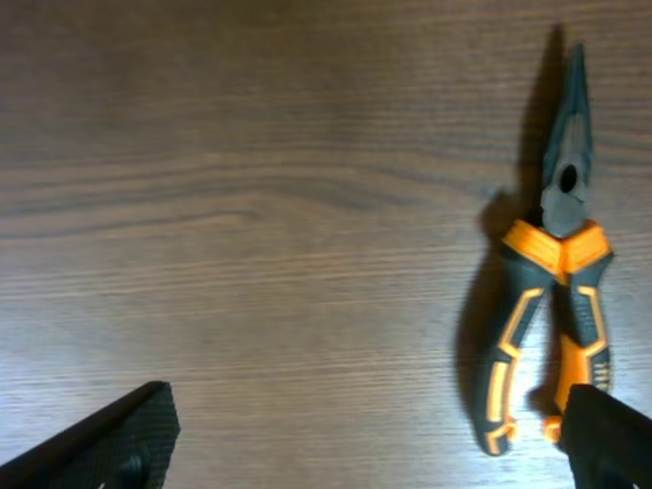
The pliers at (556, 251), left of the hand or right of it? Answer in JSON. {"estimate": "right"}
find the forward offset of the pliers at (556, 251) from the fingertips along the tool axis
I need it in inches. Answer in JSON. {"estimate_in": 2.9}
